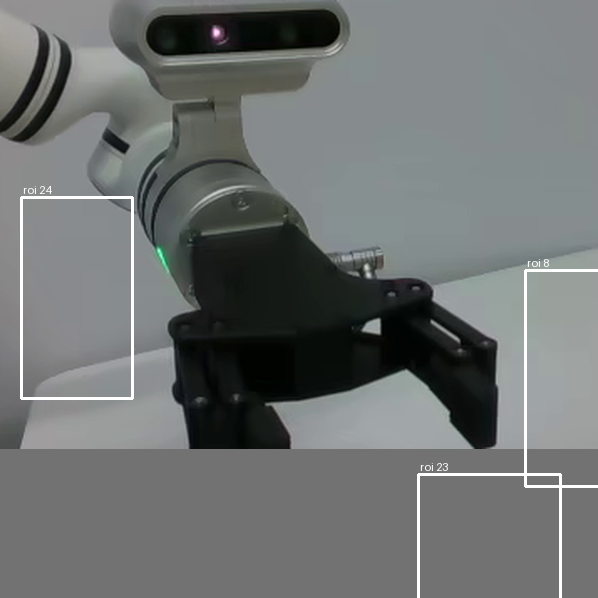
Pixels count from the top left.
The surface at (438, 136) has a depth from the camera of 88 centimetres.
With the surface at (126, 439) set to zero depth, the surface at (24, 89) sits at -17 centimetres.
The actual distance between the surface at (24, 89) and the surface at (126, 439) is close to 27 centimetres.
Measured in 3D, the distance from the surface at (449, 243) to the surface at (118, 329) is 30 centimetres.
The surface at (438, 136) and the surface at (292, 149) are 13 centimetres apart.
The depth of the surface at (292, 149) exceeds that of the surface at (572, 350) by 18 centimetres.
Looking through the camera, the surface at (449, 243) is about 90 centimetres away.
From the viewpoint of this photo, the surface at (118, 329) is 87 centimetres away.
